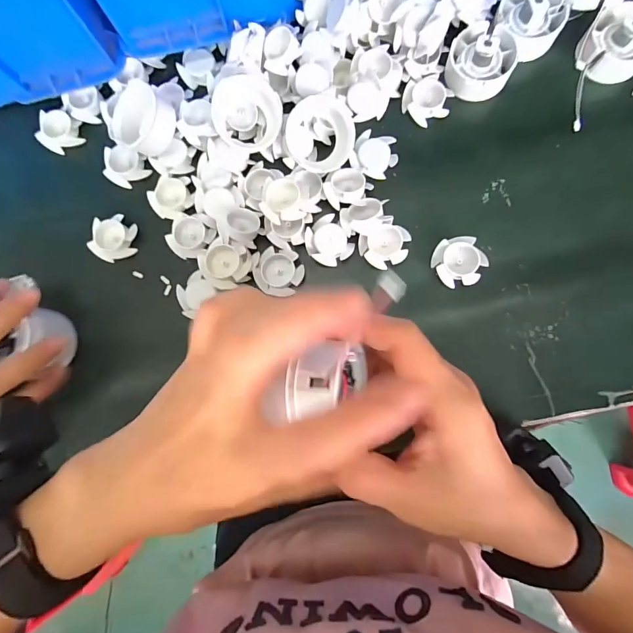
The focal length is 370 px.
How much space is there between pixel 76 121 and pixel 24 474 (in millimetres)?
314

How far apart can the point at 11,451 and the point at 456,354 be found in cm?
29.2

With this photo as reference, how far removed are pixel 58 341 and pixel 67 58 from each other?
0.821 feet

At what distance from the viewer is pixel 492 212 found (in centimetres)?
31.0

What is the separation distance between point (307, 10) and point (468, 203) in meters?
0.214

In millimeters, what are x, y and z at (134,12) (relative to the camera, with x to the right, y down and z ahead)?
(-147, -245, 295)

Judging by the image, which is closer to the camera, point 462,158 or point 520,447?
point 520,447

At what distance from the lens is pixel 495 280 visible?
0.988 ft

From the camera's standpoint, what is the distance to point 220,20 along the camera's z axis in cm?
31.0

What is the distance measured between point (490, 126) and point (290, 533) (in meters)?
0.438

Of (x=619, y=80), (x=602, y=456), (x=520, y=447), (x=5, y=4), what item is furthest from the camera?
(x=602, y=456)

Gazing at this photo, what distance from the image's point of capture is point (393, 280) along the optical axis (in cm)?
31.3

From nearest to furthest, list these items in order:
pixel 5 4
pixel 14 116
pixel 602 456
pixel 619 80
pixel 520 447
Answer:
pixel 520 447, pixel 5 4, pixel 619 80, pixel 14 116, pixel 602 456

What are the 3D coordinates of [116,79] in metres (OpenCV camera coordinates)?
(-0.186, -0.220, 0.340)

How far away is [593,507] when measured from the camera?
105.5 centimetres

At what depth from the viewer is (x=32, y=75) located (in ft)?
1.079

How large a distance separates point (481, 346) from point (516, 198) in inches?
5.17

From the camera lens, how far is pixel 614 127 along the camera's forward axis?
1.051 ft

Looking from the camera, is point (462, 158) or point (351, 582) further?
point (462, 158)

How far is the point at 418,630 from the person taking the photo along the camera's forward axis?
0.203 metres

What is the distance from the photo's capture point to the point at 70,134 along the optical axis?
13.47 inches

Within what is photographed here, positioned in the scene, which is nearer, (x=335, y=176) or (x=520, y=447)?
(x=520, y=447)

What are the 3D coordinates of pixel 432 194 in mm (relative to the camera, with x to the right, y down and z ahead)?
(101, -106, 318)
